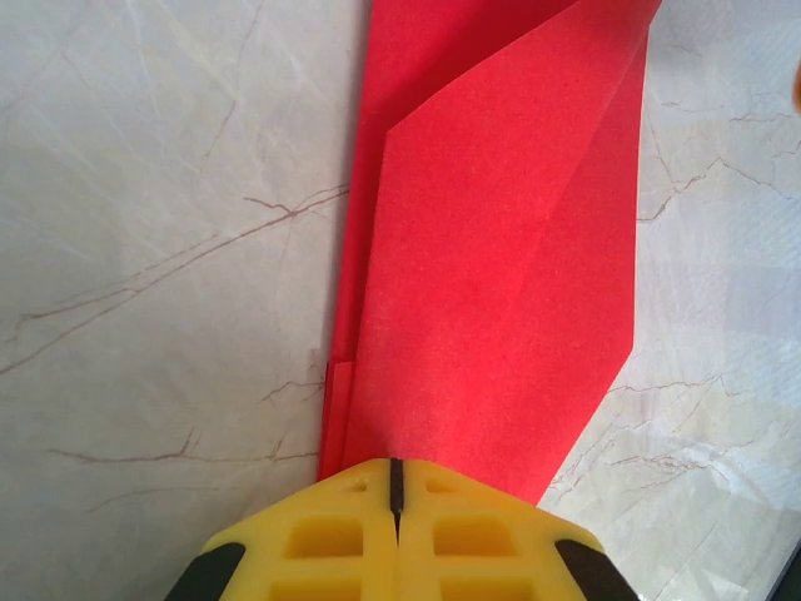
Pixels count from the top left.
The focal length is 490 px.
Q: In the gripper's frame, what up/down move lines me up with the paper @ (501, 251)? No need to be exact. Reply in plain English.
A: The TCP, moving up or down in the end effector's frame to center on the paper @ (501, 251), needs to go 4 centimeters up.
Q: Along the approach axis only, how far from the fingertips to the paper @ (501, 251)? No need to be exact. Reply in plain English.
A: The approach-axis offset between the TCP and the paper @ (501, 251) is 3 centimeters.
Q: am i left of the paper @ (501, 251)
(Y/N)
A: Y
